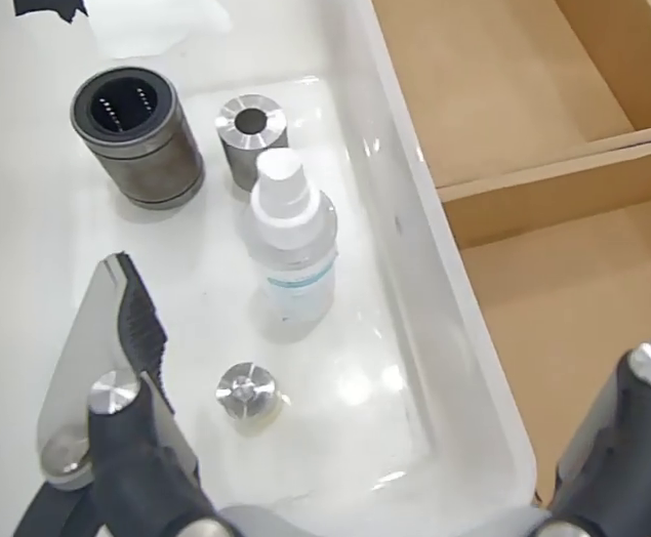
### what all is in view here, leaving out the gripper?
A white tray holding a spray bottle, two hollow metal cylinders and a small round metal part, with a brown divided box alongside.

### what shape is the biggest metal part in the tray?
It's a hollow cylinder.

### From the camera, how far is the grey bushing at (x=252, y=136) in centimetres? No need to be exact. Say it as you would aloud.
twenty-seven centimetres

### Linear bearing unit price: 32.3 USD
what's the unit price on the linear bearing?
32.3 USD

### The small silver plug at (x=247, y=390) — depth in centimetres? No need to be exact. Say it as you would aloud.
twenty-three centimetres

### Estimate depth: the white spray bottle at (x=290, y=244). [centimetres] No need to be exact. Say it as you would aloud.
twenty centimetres

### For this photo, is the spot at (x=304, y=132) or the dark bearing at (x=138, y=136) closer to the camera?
the dark bearing at (x=138, y=136)

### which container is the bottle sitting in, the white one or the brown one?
The bottle is in the white one.

